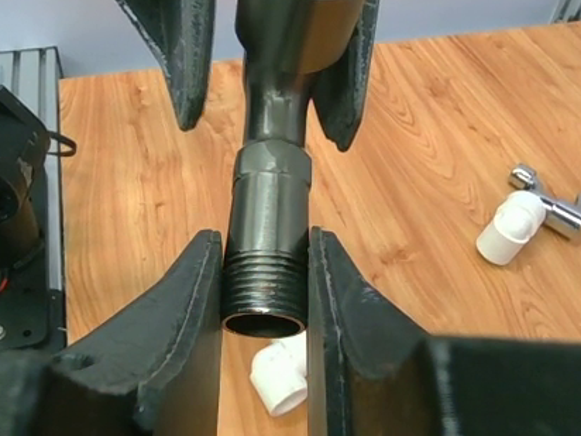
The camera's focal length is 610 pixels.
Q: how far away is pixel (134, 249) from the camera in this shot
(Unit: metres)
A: Around 0.53 metres.
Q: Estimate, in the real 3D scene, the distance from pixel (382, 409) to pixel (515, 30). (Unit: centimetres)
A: Around 86 centimetres.
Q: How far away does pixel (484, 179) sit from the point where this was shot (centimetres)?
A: Around 62 centimetres.
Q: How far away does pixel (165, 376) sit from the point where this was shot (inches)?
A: Around 3 inches.
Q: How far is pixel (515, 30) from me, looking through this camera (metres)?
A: Around 0.81 metres.
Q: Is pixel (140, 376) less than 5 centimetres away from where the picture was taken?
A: No.
